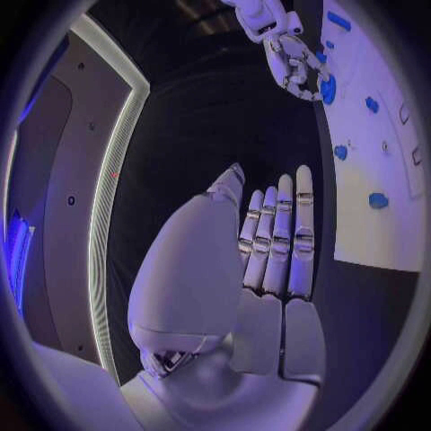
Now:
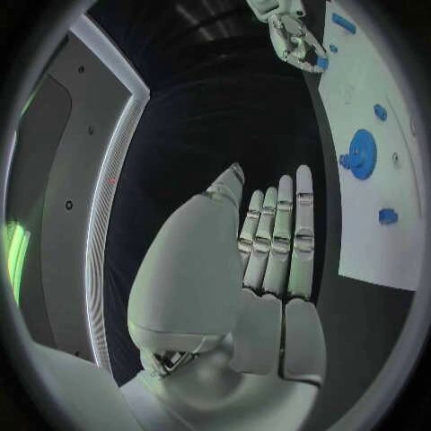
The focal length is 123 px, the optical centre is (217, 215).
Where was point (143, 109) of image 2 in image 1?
[143, 103]
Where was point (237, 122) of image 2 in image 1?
[237, 117]
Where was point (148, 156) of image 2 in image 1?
[149, 151]
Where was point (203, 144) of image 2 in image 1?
[204, 138]
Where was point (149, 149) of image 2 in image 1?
[150, 144]
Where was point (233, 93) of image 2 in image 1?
[234, 88]
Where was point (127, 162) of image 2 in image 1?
[128, 156]
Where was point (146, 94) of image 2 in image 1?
[146, 88]
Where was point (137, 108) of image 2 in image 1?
[138, 102]
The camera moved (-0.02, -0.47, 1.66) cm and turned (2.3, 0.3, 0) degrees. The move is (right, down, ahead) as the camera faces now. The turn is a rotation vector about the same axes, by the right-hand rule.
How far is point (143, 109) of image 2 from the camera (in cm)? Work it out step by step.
Match in image 1: (143, 103)
Lens distortion: too large to triangulate
Estimated depth ≈ 126.4 cm
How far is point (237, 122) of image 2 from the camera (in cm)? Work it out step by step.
Match in image 1: (237, 117)
Lens distortion: too large to triangulate
Estimated depth ≈ 65.4 cm
